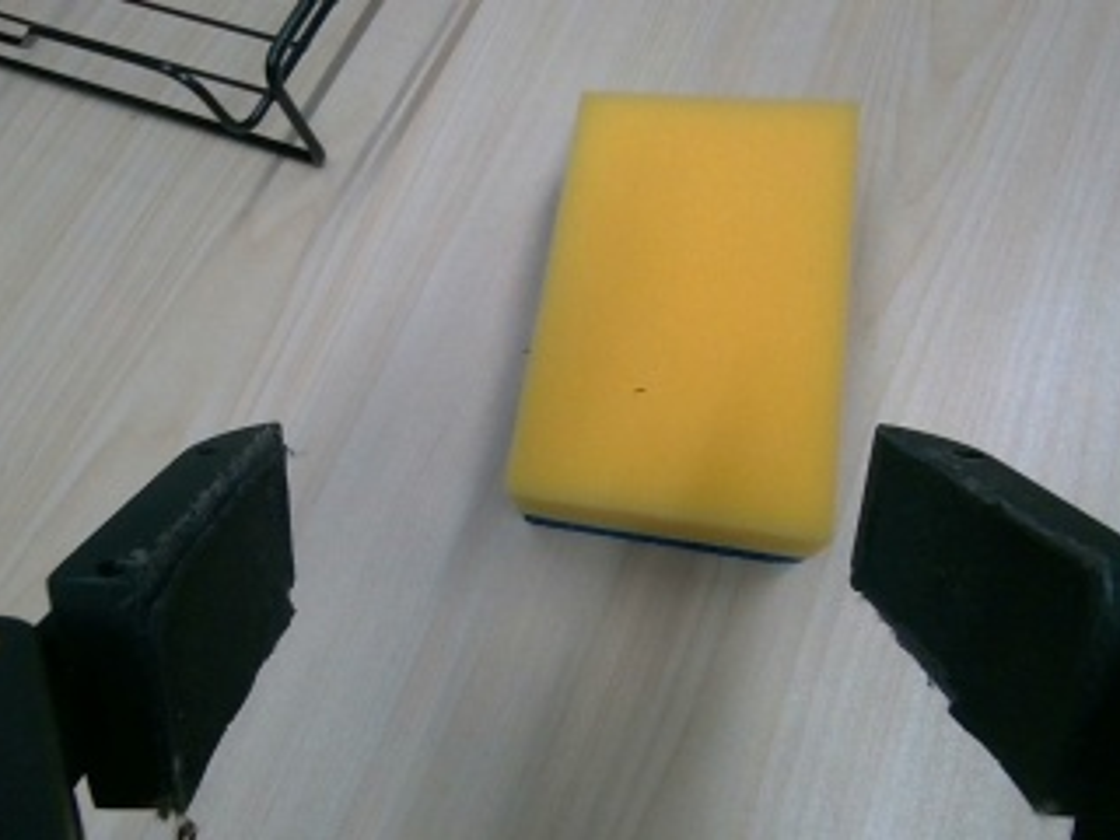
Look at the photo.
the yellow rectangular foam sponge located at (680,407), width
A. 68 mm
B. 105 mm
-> A.
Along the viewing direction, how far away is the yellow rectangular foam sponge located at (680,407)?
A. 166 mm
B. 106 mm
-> A.
